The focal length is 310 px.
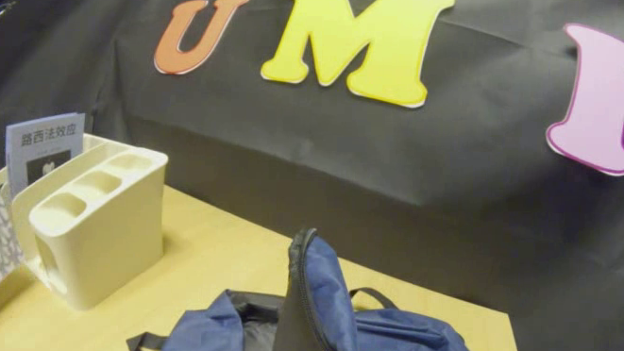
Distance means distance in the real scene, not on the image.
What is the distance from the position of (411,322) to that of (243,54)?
2.279 feet

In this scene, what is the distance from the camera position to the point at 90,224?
29.9 centimetres

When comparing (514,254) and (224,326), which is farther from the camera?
(514,254)

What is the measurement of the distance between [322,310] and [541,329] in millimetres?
575

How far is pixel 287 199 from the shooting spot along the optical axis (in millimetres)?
654

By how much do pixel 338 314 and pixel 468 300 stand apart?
51.7 cm

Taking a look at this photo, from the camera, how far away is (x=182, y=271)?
46.0cm

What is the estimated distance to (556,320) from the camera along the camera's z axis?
0.39 meters

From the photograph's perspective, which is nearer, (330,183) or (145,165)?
(145,165)

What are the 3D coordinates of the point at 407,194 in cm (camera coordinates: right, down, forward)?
(16.6, 3.4, 52.6)

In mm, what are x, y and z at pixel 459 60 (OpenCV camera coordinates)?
(237, -241, 462)

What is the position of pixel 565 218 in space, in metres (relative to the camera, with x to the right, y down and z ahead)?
(0.420, 0.051, 0.388)

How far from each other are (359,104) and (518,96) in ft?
0.92

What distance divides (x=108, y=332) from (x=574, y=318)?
790 millimetres

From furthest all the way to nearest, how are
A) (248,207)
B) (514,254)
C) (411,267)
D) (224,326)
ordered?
(248,207), (411,267), (514,254), (224,326)

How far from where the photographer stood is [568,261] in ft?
1.27

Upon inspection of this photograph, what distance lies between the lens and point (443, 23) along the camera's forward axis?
469mm

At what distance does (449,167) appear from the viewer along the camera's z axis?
0.48 meters

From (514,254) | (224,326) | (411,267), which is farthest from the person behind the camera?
(411,267)

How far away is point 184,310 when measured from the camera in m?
0.37

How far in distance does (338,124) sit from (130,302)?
0.49 metres

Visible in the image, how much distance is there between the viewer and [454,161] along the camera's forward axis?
47.9 cm

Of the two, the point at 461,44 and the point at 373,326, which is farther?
the point at 461,44
